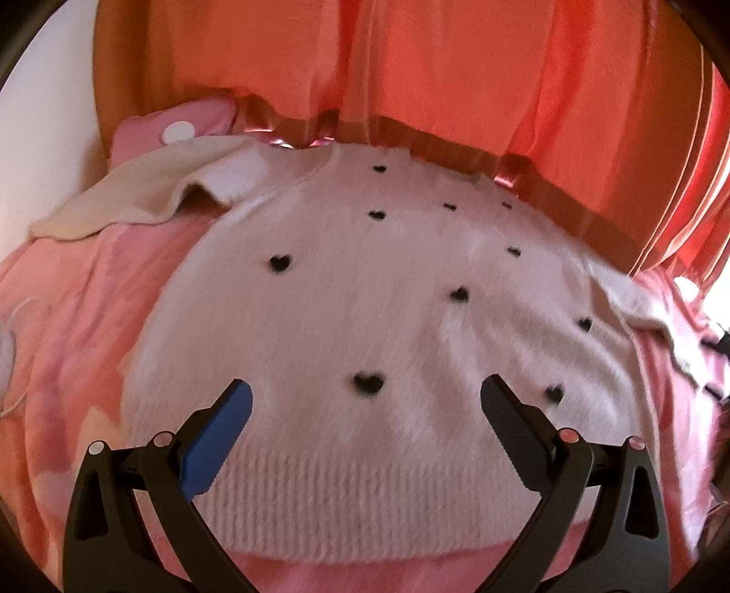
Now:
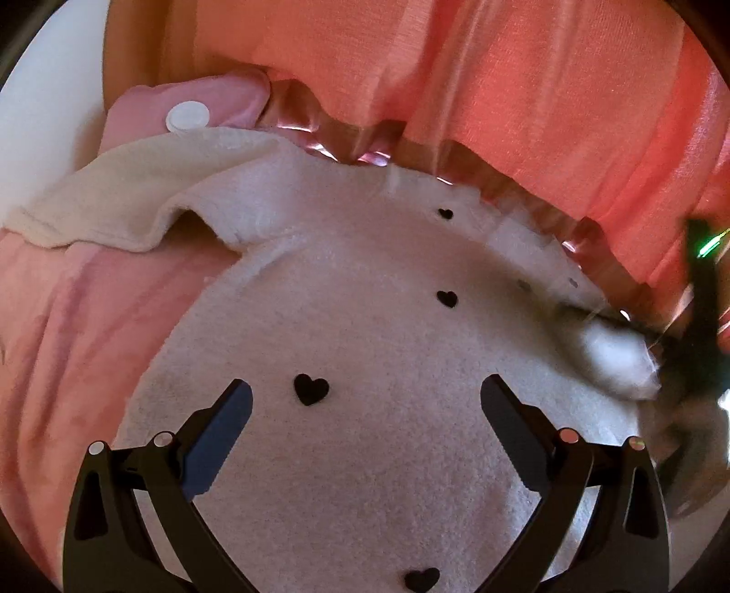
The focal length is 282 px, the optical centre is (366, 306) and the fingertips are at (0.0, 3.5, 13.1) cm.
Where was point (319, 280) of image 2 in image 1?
[288, 221]
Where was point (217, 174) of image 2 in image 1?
[209, 164]
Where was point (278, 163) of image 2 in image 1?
[248, 151]
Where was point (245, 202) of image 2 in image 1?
[230, 175]
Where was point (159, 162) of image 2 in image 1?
[163, 164]
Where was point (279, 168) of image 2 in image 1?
[250, 153]
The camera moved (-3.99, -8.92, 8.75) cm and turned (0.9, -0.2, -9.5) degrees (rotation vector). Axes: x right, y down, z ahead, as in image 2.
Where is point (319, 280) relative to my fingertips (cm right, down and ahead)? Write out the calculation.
In image 1: (288, 221)
Lens distortion: too large to triangulate
Depth by eye ≈ 18.0 cm
Right of the camera = (x - centre x) × depth / focal length = (319 - 366) × 18.0 / 282 = -3.0 cm
Down from the camera = (y - centre y) × depth / focal length = (280 - 306) × 18.0 / 282 = -1.7 cm
Offset = (right, down, depth) - fingertips = (-3.0, -1.7, 18.0) - (0.0, 3.5, 13.1) = (-3.0, -5.2, 4.9) cm
Would the fingertips close on that exact spot? no
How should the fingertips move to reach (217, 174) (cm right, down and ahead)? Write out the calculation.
In image 1: (209, 164)
Lens distortion: too large to triangulate
Depth by eye ≈ 16.0 cm
Right of the camera ≈ -10.3 cm
Down from the camera ≈ -9.2 cm
Offset = (right, down, depth) - fingertips = (-10.3, -9.2, 16.0) - (0.0, 3.5, 13.1) = (-10.3, -12.7, 2.9) cm
Would the fingertips close on that exact spot? no
